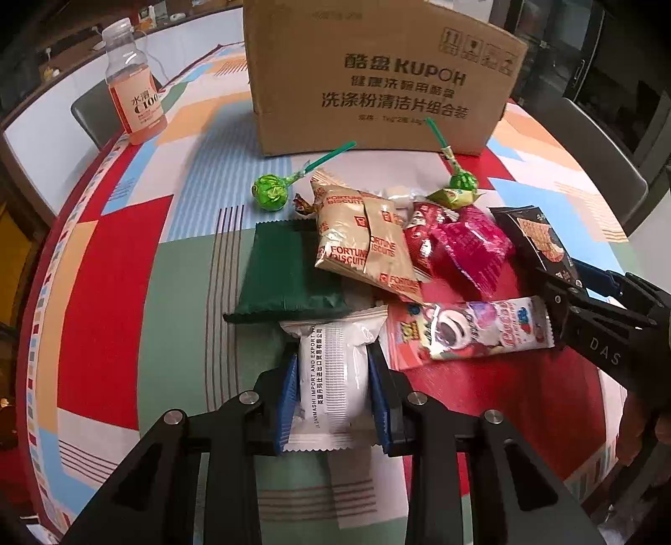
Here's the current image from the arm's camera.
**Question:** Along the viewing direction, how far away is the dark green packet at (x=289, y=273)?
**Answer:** approximately 11.3 cm

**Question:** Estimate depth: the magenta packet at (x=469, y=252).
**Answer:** approximately 14.1 cm

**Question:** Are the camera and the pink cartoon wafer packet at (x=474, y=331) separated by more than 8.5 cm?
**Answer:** yes

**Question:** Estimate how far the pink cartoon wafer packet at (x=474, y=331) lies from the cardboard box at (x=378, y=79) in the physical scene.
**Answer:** approximately 18.6 cm

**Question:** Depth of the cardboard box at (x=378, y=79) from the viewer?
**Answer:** approximately 14.6 cm

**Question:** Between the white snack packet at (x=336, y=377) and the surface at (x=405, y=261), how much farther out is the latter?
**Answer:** approximately 3.0 cm

